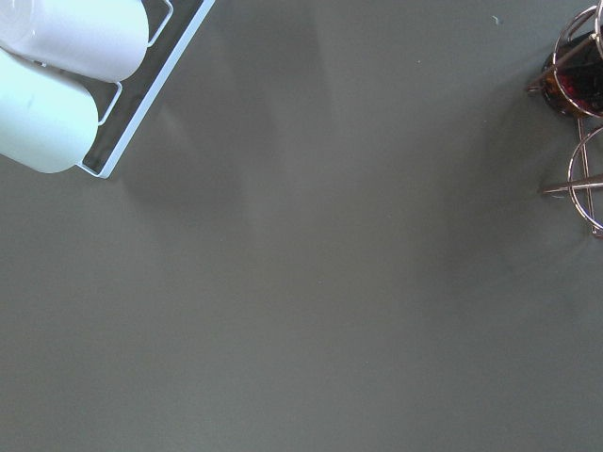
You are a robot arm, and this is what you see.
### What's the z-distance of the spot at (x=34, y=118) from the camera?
11.3 inches.

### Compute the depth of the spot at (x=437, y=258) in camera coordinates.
15.3 inches.

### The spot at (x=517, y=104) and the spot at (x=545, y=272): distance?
5.8 inches.

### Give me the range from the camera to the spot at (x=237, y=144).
16.1 inches.

